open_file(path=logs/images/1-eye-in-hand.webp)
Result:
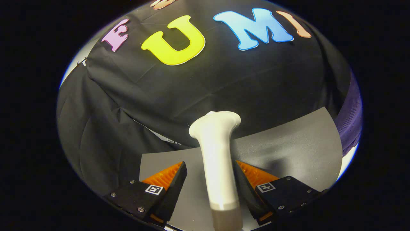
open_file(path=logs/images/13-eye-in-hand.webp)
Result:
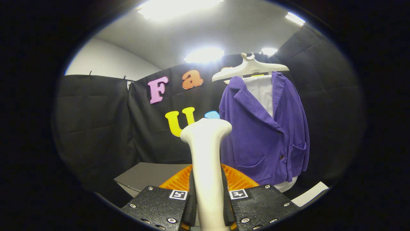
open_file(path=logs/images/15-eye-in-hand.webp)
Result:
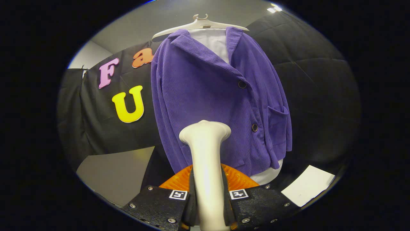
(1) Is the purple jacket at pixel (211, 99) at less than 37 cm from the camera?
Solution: Yes
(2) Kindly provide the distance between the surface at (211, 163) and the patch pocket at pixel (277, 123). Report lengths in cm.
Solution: 24.9
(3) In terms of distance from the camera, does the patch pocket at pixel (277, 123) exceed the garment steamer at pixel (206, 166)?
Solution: Yes
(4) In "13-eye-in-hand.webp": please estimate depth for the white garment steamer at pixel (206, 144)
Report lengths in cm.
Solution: 13.3
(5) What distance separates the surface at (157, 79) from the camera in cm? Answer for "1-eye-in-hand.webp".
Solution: 50.6
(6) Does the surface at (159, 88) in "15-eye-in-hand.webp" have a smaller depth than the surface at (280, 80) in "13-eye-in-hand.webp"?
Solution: Yes
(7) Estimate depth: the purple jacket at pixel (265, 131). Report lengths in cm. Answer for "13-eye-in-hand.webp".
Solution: 33.5
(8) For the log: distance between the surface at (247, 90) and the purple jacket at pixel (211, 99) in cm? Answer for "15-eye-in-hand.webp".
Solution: 9.0
